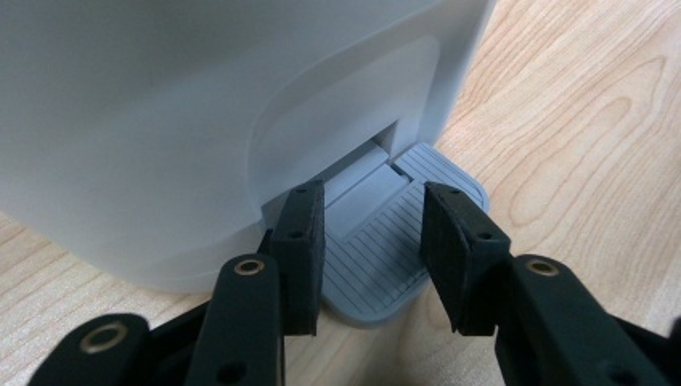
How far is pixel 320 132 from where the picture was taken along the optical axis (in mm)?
79

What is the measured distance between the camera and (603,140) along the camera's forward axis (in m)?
0.153

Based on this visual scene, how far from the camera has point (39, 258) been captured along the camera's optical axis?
120mm

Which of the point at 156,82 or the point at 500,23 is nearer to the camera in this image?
the point at 156,82

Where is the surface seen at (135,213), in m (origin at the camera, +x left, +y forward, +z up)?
(0.038, 0.064, -0.004)

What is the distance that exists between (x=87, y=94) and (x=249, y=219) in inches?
1.72

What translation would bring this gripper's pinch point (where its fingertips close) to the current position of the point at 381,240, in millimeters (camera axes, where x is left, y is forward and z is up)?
(-2, -10, -7)

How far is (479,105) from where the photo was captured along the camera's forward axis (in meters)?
0.167

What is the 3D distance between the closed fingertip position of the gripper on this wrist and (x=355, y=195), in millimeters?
8

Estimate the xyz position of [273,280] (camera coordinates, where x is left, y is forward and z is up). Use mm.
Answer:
(12, 62, -16)

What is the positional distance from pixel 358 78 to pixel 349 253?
50 millimetres

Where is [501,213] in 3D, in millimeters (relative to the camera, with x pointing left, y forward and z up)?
(-62, 132, -8)

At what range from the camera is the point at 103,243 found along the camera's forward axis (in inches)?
2.80

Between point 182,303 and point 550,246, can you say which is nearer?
point 182,303

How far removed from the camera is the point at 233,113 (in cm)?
5.7

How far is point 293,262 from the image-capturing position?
0.229 feet

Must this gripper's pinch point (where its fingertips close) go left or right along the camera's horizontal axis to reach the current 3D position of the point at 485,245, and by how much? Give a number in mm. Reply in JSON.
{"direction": "right", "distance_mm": 18}

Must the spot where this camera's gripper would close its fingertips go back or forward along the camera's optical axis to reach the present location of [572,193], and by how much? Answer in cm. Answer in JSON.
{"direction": "forward", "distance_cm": 2.4}

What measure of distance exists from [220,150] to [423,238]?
0.201ft

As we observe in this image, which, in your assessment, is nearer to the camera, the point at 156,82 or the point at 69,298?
the point at 156,82

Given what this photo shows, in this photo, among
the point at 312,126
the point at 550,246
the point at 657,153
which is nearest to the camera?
the point at 312,126

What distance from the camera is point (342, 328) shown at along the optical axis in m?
0.098

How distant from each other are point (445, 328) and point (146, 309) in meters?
0.091

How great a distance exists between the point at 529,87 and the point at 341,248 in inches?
5.46

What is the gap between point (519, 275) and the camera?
0.206 ft

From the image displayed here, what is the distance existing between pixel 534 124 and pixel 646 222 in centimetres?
5.8

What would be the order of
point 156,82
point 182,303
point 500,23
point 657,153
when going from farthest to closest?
point 500,23
point 657,153
point 182,303
point 156,82
